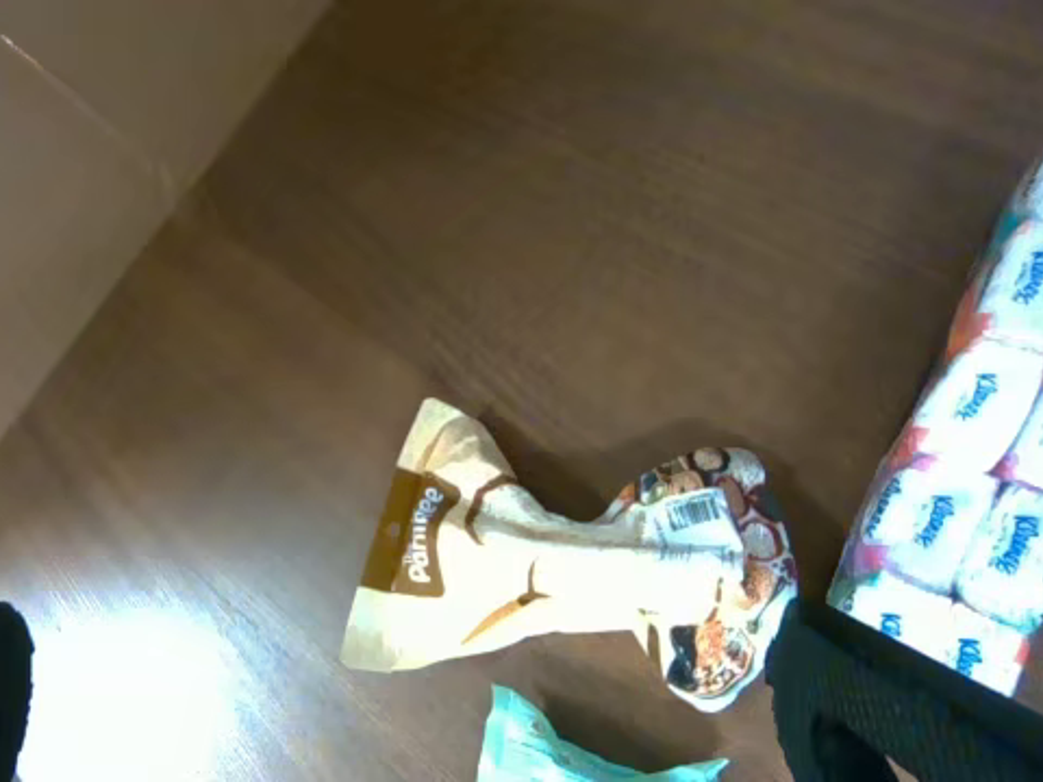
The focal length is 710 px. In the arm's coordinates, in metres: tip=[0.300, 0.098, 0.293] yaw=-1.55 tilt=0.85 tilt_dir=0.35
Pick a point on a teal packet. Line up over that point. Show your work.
Teal packet: at (524, 750)
Where the gripper would land: (623, 638)
Gap right in the picture ~ -0.046 m
Gap up in the picture ~ -0.051 m
Picture right, in the arm's axes = (cos(yaw), sin(yaw)) = (cos(-1.55), sin(-1.55)) = (0.021, -1.000)
Picture up, in the arm's axes = (-sin(yaw), cos(yaw)) = (1.000, 0.021)
Move = gap right * picture right + gap up * picture up = -0.046 * (0.021, -1.000) + (-0.051) * (1.000, 0.021) = (-0.052, 0.045) m
Target = tip + move = (0.300, 0.098) + (-0.052, 0.045) = (0.248, 0.143) m
Length of the move = sqrt((-0.052)**2 + 0.045**2) = 0.069 m
Lined up before moving (within 0.02 m)? 0.069 >= 0.02, so no
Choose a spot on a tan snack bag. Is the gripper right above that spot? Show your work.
Tan snack bag: at (492, 574)
Where the gripper would land: (623, 638)
Gap right in the picture ~ -0.058 m
Gap up in the picture ~ 0.031 m
Picture right, in the arm's axes = (cos(yaw), sin(yaw)) = (cos(-1.55), sin(-1.55)) = (0.021, -1.000)
Picture up, in the arm's axes = (-sin(yaw), cos(yaw)) = (1.000, 0.021)
Move = gap right * picture right + gap up * picture up = -0.058 * (0.021, -1.000) + 0.031 * (1.000, 0.021) = (0.030, 0.059) m
Target = tip + move = (0.300, 0.098) + (0.030, 0.059) = (0.330, 0.157) m
Length of the move = sqrt(0.030**2 + 0.059**2) = 0.066 m
Lined up (within 0.02 m)? 0.066 >= 0.02, so no
